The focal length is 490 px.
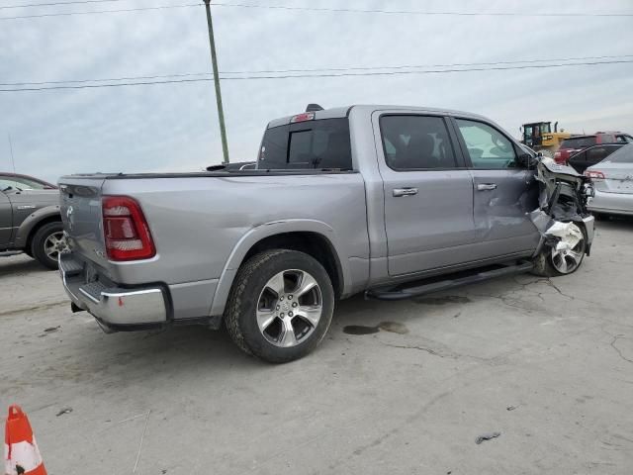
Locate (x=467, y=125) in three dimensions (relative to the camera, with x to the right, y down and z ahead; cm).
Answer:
(143, -106, 463)

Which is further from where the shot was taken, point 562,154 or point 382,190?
point 562,154

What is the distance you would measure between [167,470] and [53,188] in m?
7.08

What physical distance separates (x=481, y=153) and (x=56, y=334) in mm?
4251

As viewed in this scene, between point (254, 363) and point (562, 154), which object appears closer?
point (254, 363)

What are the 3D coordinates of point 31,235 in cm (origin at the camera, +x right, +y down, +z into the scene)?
(-434, -4, 746)

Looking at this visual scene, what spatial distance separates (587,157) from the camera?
11.2 meters

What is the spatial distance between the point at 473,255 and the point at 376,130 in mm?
1491

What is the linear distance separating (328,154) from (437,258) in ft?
4.18

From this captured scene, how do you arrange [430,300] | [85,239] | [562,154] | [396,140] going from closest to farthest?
1. [85,239]
2. [396,140]
3. [430,300]
4. [562,154]

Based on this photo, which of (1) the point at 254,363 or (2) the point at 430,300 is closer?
(1) the point at 254,363

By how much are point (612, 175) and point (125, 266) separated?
26.4 ft

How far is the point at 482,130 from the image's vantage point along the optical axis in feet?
15.7

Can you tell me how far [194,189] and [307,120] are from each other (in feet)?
5.62

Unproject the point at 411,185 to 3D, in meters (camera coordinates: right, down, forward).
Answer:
(0.77, -0.42, 3.94)

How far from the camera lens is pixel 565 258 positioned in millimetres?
5484

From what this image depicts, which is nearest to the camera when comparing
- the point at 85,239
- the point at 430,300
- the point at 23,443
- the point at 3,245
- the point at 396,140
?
the point at 23,443

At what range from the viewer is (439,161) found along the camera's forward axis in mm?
4266

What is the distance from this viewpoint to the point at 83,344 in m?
4.10

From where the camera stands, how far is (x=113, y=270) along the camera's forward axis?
2.87 meters

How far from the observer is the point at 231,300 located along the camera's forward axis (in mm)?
3229

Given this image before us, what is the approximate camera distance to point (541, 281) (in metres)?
5.34

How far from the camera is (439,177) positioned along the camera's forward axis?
414 cm
